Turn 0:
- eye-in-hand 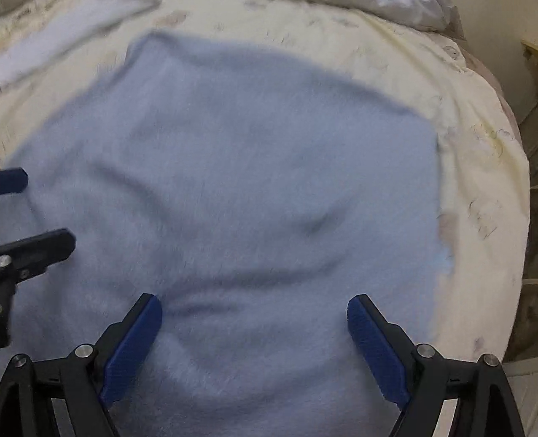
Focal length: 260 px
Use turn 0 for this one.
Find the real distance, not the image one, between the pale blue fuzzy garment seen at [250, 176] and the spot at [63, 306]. 12.9 centimeters
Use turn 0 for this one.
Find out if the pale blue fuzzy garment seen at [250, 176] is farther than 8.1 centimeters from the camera yes
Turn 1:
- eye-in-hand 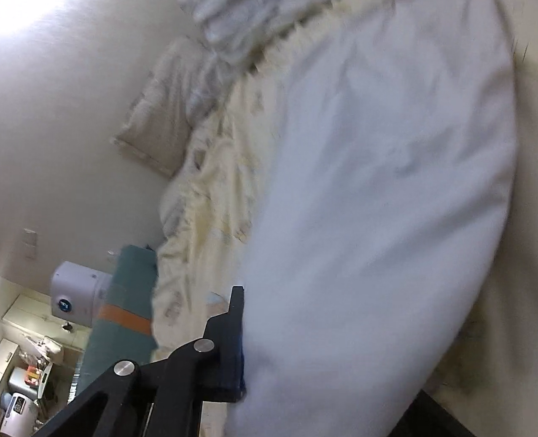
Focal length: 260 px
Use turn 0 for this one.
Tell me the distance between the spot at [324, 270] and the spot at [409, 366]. 6.8 centimeters
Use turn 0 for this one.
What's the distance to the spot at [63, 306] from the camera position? 10.0 centimeters
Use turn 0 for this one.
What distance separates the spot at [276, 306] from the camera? 11.4 centimeters
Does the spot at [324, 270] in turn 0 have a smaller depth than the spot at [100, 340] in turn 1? yes
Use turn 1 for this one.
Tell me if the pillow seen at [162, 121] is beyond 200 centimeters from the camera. no
